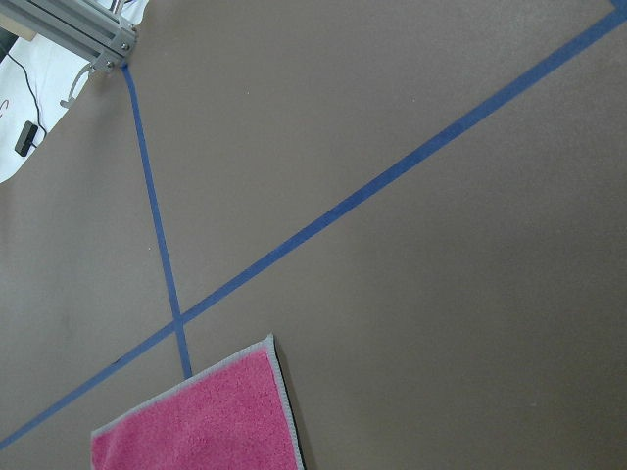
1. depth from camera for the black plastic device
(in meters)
Maybe 0.972 m.
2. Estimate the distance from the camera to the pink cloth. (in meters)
0.341 m, roughly.
